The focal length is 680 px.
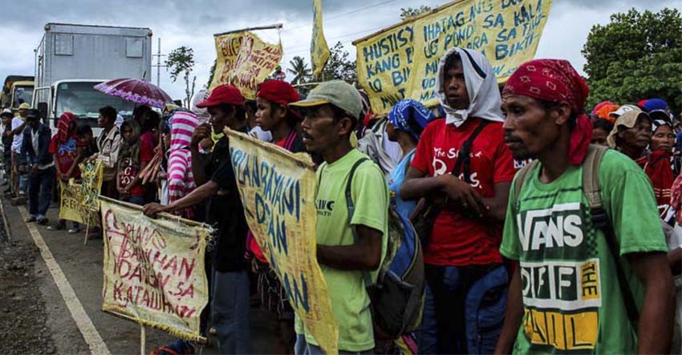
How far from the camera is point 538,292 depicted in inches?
86.9

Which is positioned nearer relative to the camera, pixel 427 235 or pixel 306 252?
pixel 306 252

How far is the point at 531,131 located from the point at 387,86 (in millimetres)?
3795

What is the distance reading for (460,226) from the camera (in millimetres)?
3170

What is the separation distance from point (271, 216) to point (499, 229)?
1.08 metres

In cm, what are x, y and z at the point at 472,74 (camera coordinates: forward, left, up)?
(331, -64, 50)

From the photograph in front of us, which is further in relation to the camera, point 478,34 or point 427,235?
point 478,34

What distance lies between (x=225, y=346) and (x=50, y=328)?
253cm

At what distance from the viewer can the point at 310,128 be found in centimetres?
299

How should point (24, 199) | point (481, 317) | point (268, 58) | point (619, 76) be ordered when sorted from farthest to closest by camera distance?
point (619, 76)
point (24, 199)
point (268, 58)
point (481, 317)

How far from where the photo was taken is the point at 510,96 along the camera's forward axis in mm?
2277

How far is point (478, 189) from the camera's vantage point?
10.3 ft

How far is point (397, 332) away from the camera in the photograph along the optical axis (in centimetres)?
290

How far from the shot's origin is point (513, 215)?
7.98 feet

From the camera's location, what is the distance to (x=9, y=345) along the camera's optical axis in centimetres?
565

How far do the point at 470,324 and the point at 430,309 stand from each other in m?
0.21

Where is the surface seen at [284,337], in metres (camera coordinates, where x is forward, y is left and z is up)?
(4.56, 0.38, -1.08)

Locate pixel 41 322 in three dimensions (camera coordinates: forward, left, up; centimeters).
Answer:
(632, 279, -135)

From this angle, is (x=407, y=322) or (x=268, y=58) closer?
(x=407, y=322)

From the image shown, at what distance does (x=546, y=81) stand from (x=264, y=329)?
358cm

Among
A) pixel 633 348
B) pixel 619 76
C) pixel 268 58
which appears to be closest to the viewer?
pixel 633 348

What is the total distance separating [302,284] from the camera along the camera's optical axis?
258 cm

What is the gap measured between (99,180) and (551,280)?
8.29 metres
